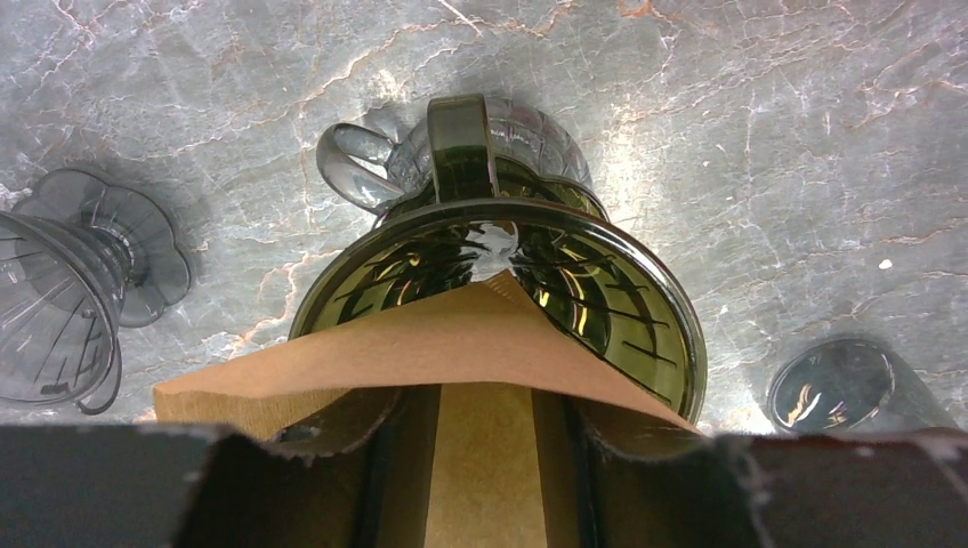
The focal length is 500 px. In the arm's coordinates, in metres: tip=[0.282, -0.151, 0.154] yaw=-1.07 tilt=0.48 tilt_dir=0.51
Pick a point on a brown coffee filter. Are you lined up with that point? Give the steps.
Brown coffee filter: at (457, 336)
Where the gripper would land: (486, 336)
Error right in the image: about -0.006 m
Error up in the image: about 0.020 m
Image right, in the arm's axes = (cos(yaw), sin(yaw)) = (cos(-1.07), sin(-1.07)) = (0.480, -0.877)
Image up, in the arm's axes = (-sin(yaw), cos(yaw)) = (0.877, 0.480)
Move = error right * image right + error up * image up = -0.006 * (0.480, -0.877) + 0.020 * (0.877, 0.480) = (0.015, 0.015) m
New position = tip + move = (0.282, -0.151) + (0.015, 0.015) = (0.297, -0.136) m
Length of the move = sqrt(0.015^2 + 0.015^2) = 0.021 m
Lined up (within 0.02 m)? 0.021 >= 0.02, so no
